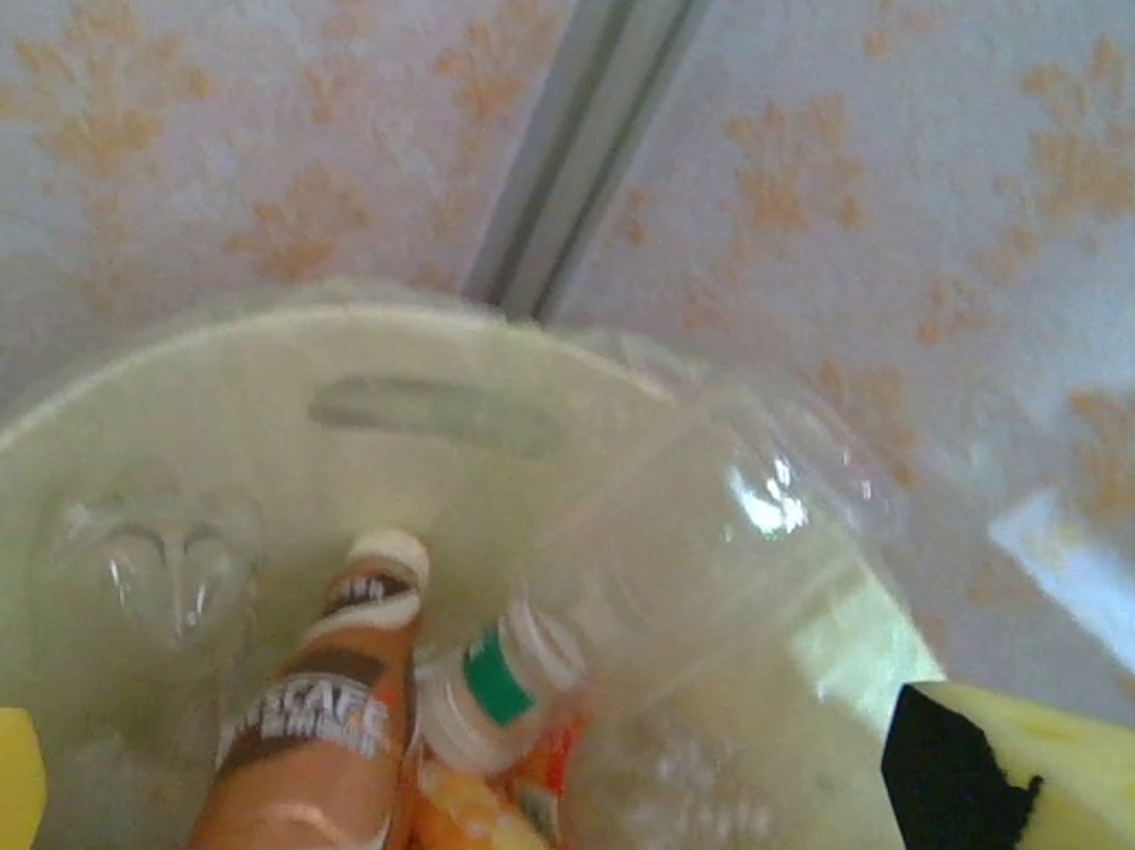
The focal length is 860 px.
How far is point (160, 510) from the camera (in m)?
0.23
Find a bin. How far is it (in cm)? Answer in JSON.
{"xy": [416, 400], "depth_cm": 29.1}
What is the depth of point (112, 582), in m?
0.22
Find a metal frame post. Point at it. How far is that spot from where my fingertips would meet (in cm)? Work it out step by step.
Where the fingertips would meet: at (459, 731), depth: about 9.4 cm
Metal frame post: at (602, 84), depth: about 31.4 cm
Ahead = object depth - fingertip depth = 31.4 - 9.4 = 22.0 cm
Right of the fingertips: about 5.5 cm
Down from the fingertips: about -15.5 cm
Straight-line distance = sqrt(ahead^2 + right^2 + down^2) = sqrt(22.0^2 + 5.5^2 + (-15.5)^2) = 27.5 cm
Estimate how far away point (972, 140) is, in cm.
25.6
